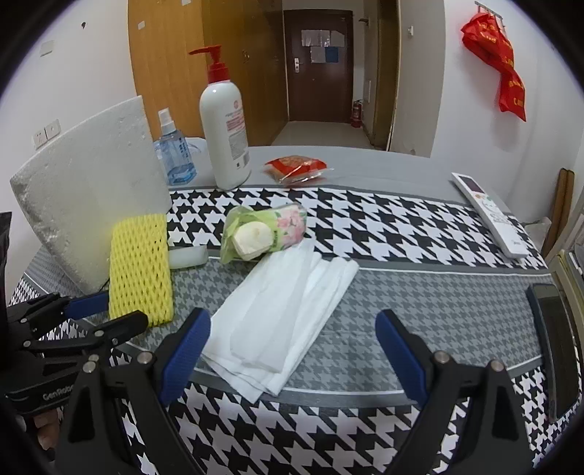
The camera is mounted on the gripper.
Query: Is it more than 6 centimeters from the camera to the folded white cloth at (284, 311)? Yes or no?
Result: yes
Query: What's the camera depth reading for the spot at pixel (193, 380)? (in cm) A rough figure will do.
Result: roughly 12 centimeters
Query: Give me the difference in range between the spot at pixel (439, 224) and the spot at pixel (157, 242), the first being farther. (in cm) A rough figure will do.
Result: roughly 4 centimeters
